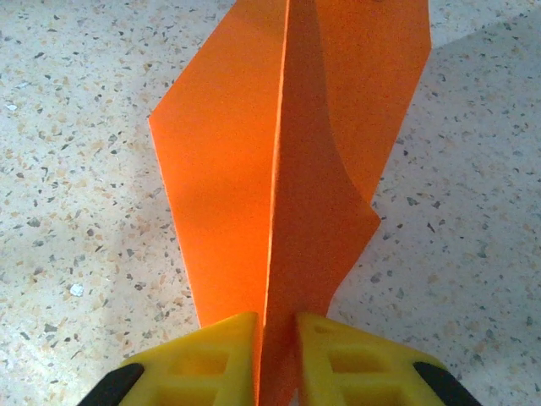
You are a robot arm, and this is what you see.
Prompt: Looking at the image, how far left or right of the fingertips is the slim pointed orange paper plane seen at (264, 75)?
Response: left 0.5 cm

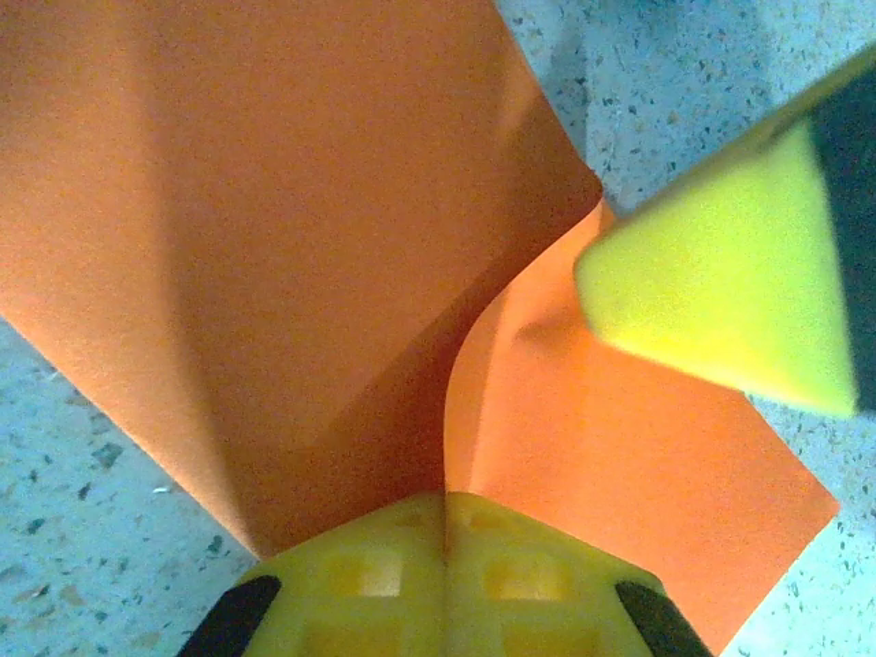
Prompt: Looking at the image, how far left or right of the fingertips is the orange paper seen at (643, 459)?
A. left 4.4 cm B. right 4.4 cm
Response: B.

